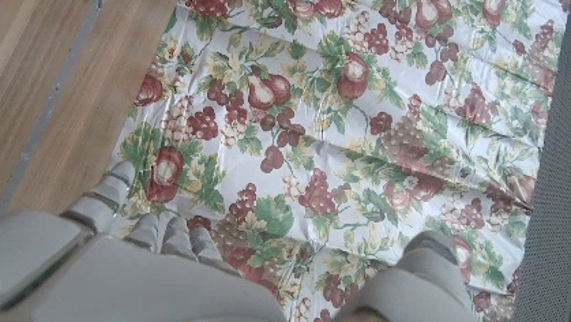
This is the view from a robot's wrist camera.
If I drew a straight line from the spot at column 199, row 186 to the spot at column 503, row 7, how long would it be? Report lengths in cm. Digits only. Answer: 82.0
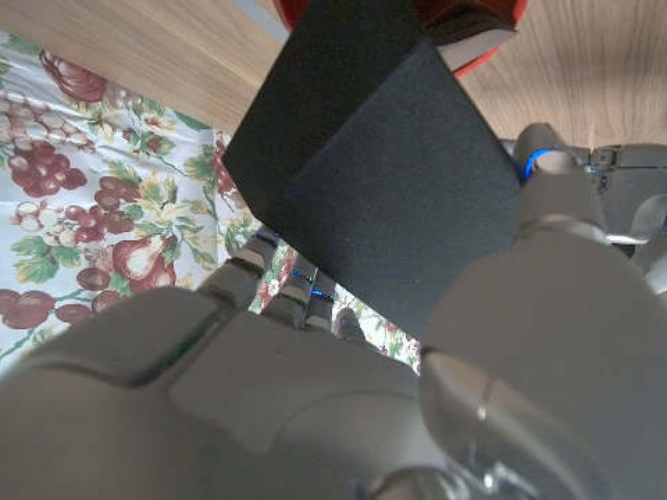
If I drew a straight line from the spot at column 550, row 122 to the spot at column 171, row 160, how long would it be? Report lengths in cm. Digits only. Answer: 56.4
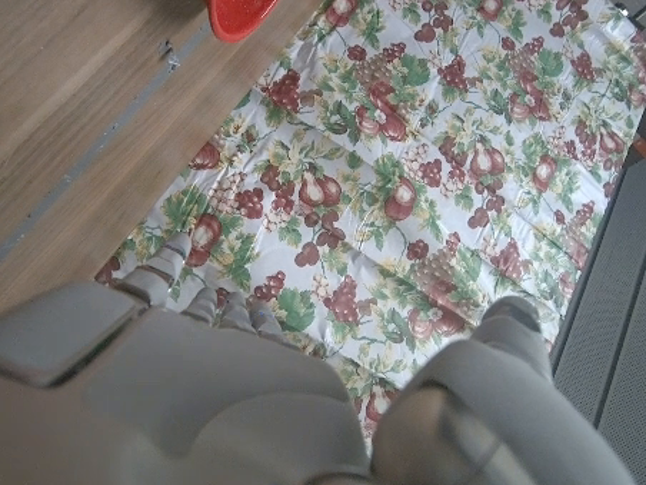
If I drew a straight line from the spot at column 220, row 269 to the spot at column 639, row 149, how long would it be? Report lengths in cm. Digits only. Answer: 217.4
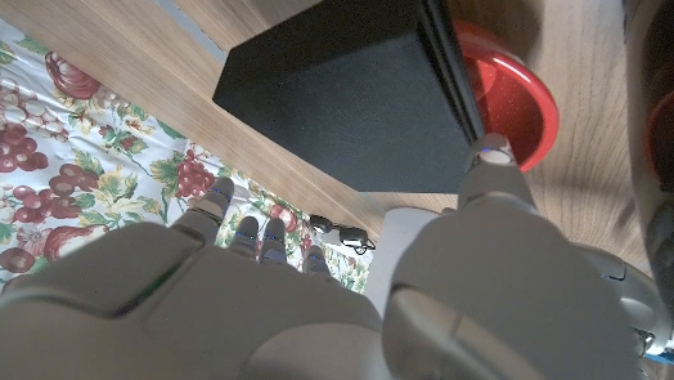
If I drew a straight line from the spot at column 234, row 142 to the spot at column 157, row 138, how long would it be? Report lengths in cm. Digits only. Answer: 14.4
